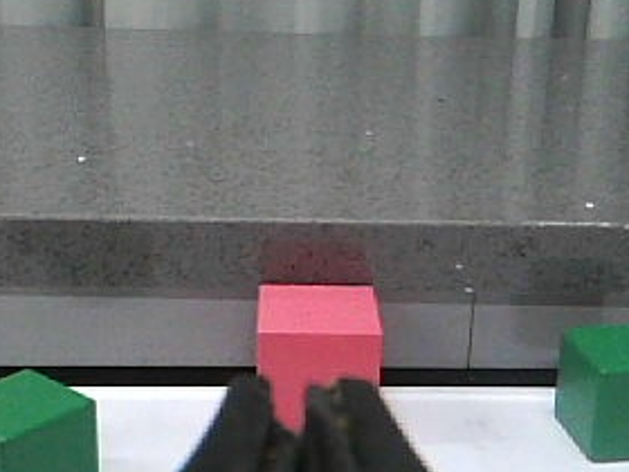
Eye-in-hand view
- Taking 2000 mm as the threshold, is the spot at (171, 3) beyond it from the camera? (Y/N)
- N.
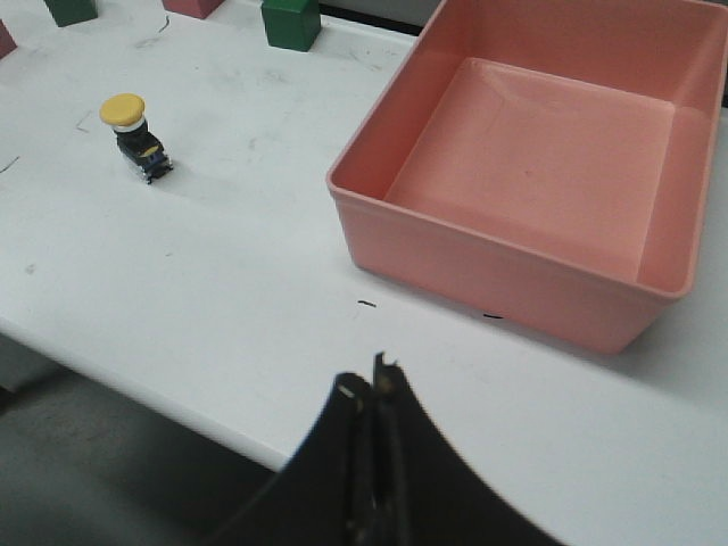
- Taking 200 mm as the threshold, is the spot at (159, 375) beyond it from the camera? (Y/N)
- Y.
